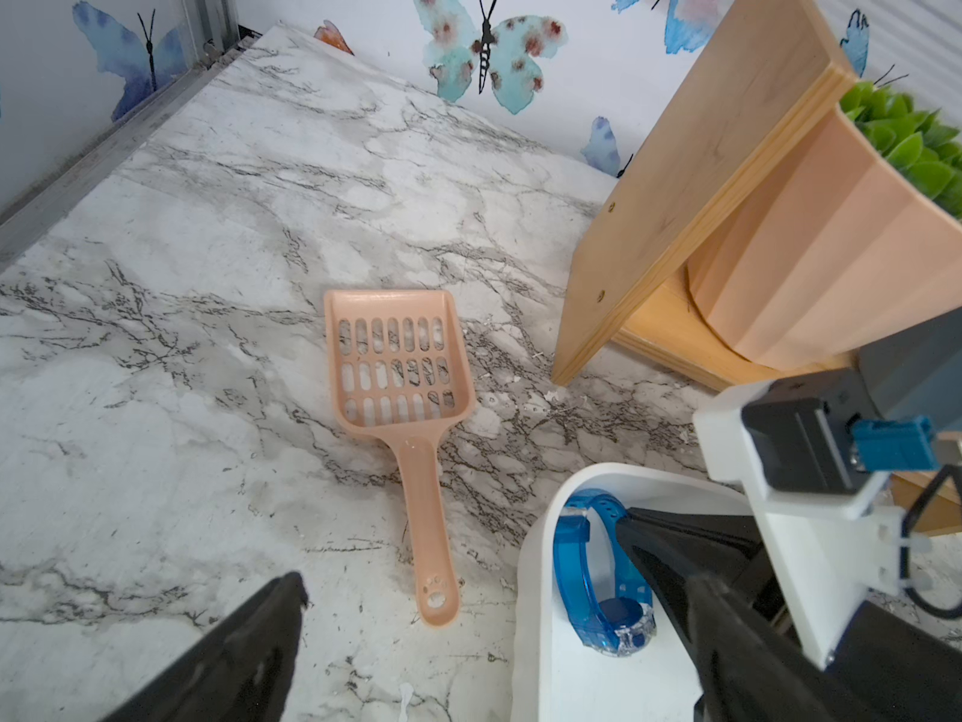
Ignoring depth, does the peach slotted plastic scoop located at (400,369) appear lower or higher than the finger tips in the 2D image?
In the 2D image, the peach slotted plastic scoop located at (400,369) appears higher than the finger tips.
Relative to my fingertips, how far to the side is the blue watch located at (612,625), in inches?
It comes to 2.4 inches to the right.
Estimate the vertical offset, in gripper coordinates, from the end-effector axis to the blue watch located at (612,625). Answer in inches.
Move the gripper 4.5 inches down.
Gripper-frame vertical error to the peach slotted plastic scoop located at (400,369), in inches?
Move 1.6 inches down.
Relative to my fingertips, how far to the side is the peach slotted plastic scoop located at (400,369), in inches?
It comes to 2.5 inches to the left.
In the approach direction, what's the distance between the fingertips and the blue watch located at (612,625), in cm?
6.5 centimeters or so.
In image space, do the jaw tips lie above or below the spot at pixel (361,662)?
The jaw tips appear above the spot at pixel (361,662) in the image.
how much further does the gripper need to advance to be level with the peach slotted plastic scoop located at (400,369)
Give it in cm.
18.7 centimeters or so.
